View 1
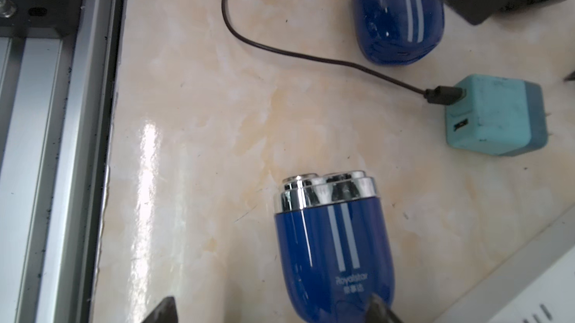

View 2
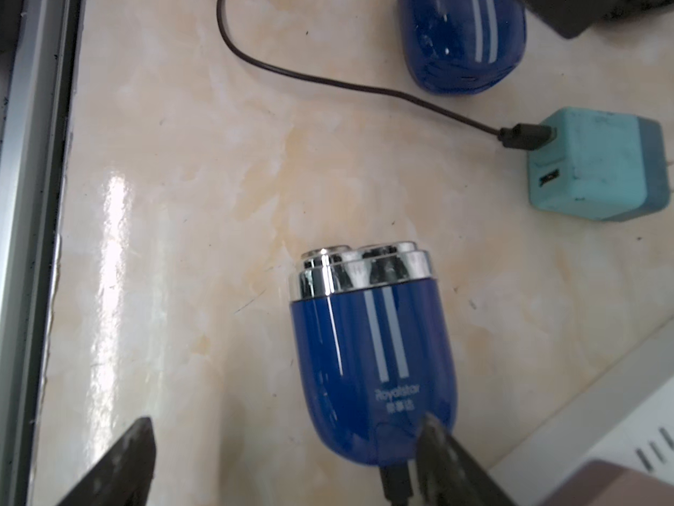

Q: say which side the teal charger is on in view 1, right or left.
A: right
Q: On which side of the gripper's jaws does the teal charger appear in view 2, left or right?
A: right
